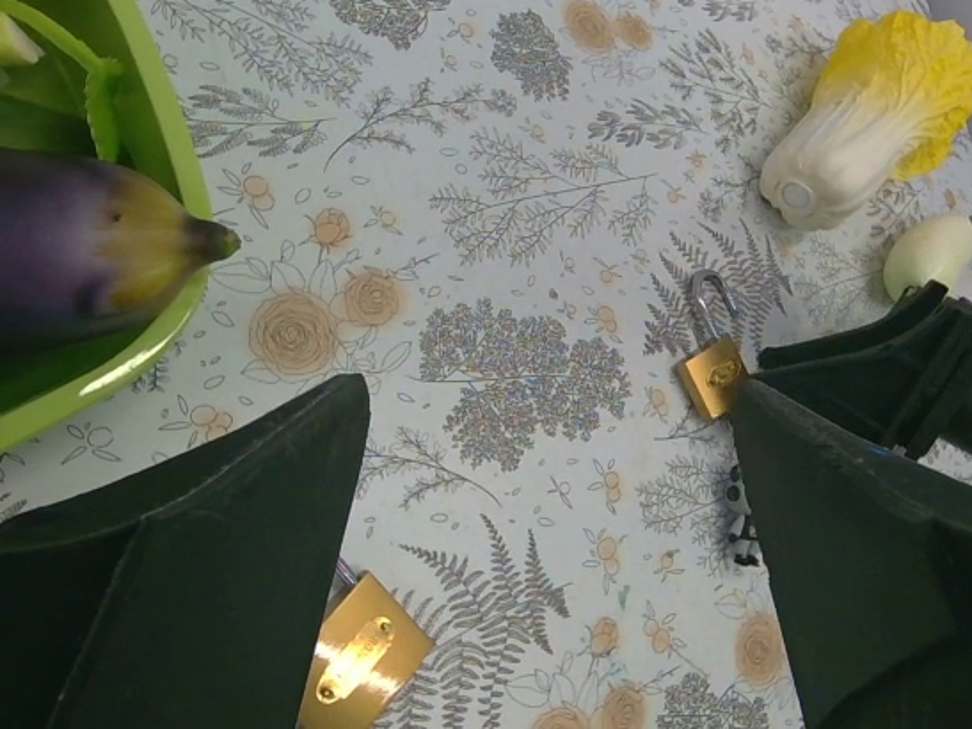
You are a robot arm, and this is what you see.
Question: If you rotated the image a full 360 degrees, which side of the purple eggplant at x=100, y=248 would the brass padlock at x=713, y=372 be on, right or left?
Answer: Right

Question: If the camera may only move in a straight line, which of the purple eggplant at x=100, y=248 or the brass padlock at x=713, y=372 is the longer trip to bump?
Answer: The brass padlock

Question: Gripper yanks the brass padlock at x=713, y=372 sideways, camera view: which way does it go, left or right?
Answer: Left

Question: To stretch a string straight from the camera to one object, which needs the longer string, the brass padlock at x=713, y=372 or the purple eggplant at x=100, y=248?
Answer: The brass padlock

